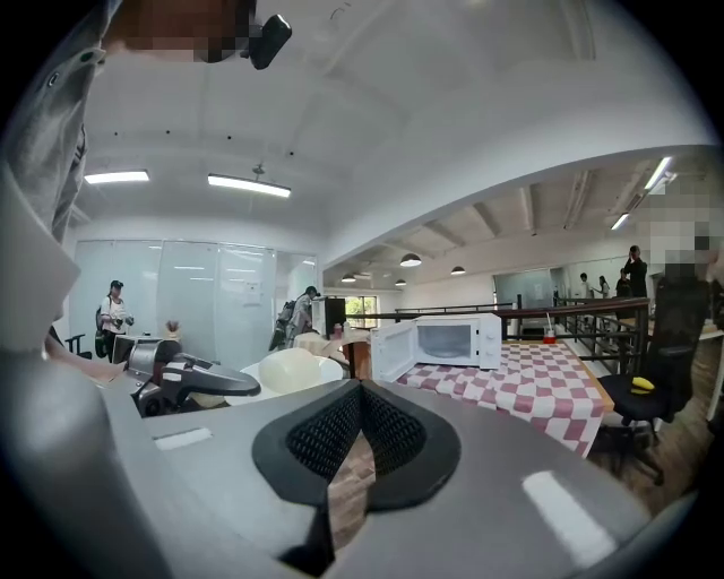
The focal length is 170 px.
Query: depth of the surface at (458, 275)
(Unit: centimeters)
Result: 556.5
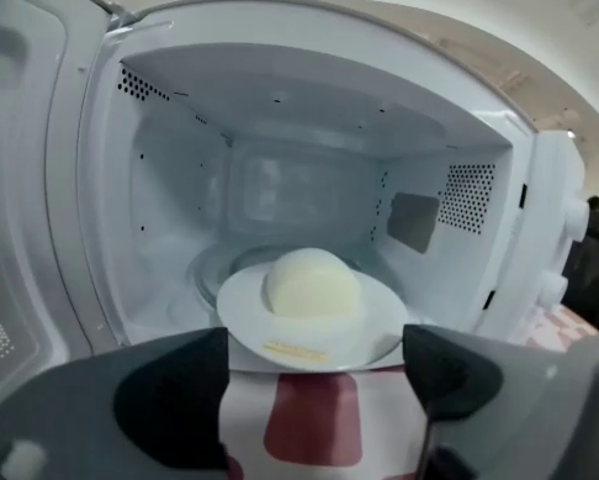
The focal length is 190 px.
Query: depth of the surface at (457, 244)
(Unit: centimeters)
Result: 15.3
